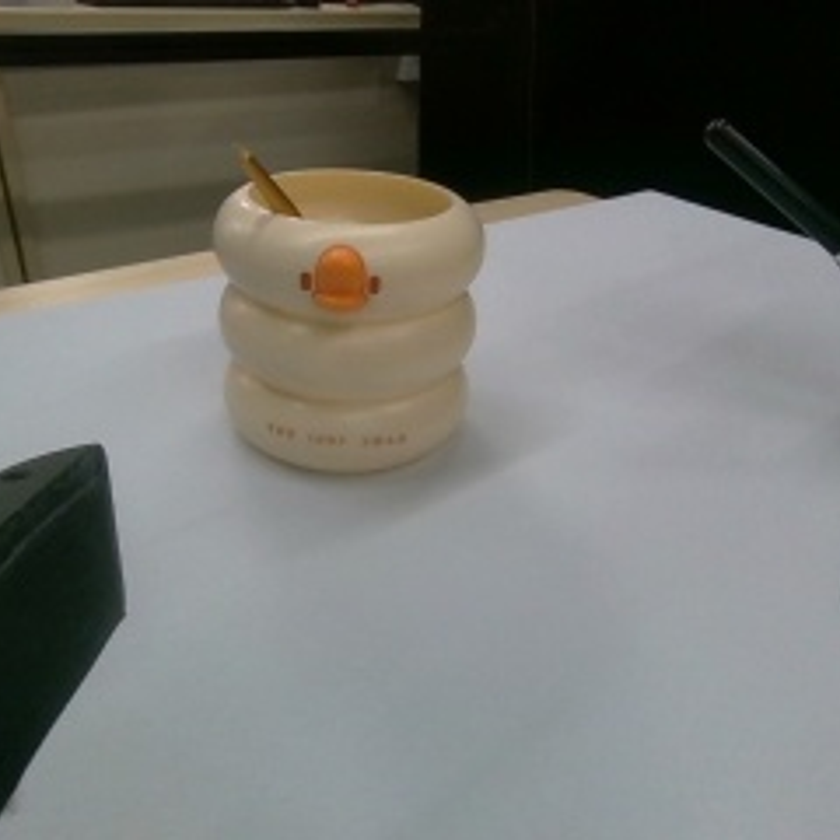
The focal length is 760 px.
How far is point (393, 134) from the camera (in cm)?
184.0
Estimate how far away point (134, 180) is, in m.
1.474
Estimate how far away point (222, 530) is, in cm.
26.9
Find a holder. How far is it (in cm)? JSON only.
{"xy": [348, 320], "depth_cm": 26.1}
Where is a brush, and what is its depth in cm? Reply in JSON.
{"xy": [785, 194], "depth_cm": 30.8}
